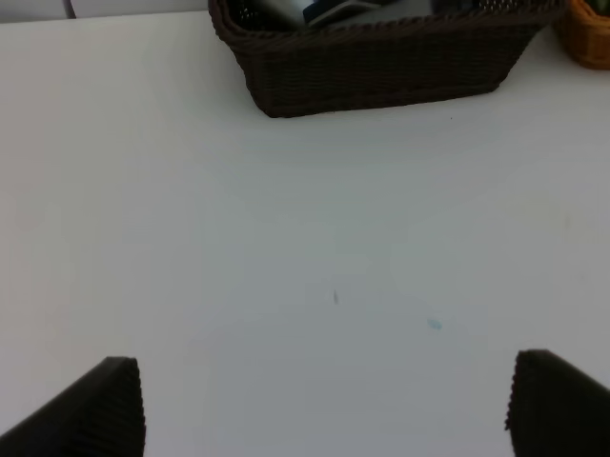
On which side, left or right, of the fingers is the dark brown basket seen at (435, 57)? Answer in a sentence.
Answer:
The lateral correction needed for the dark brown basket seen at (435, 57) is to the right.
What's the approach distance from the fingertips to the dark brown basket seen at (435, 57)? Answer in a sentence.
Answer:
Measured along the approach axis, the fingertips are short of the dark brown basket seen at (435, 57) by 42.2 centimeters.
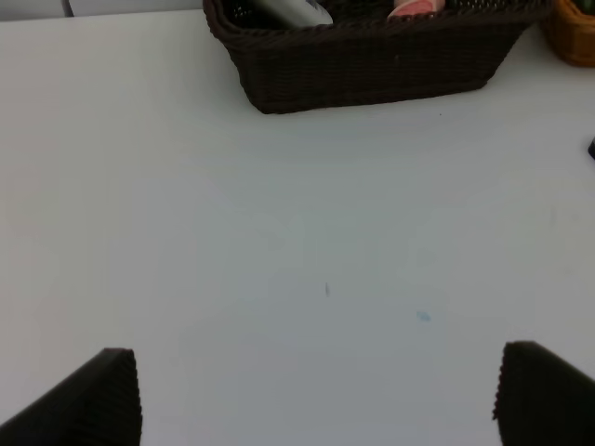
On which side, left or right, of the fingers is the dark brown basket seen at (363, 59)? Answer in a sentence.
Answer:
The lateral correction needed for the dark brown basket seen at (363, 59) is to the right.
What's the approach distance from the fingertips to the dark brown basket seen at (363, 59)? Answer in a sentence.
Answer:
Measured along the approach axis, the fingertips are short of the dark brown basket seen at (363, 59) by 41.2 centimeters.
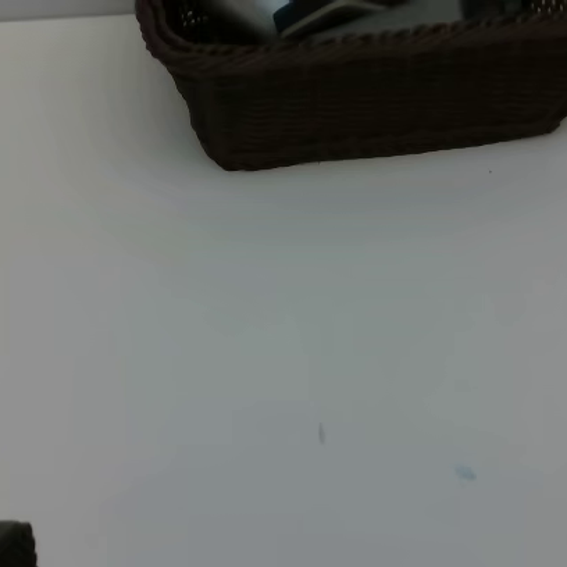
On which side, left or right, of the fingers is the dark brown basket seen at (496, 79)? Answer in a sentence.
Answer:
The lateral correction needed for the dark brown basket seen at (496, 79) is to the right.
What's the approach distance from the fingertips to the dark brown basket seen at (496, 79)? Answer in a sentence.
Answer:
Measured along the approach axis, the fingertips are short of the dark brown basket seen at (496, 79) by 42.4 centimeters.
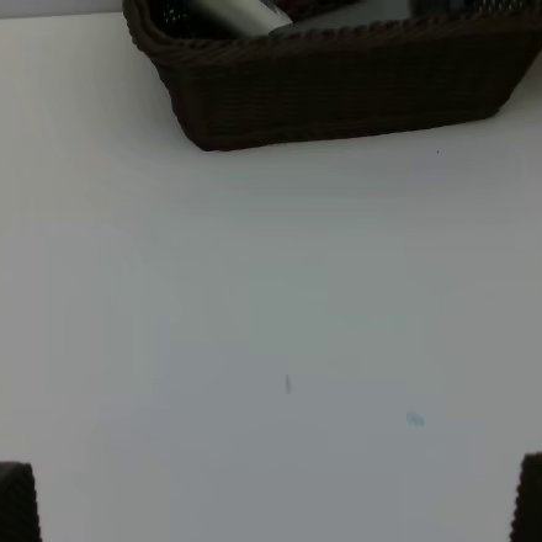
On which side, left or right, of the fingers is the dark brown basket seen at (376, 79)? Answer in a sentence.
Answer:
The lateral correction needed for the dark brown basket seen at (376, 79) is to the right.
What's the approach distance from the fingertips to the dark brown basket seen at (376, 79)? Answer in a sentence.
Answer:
Measured along the approach axis, the fingertips are short of the dark brown basket seen at (376, 79) by 41.8 centimeters.
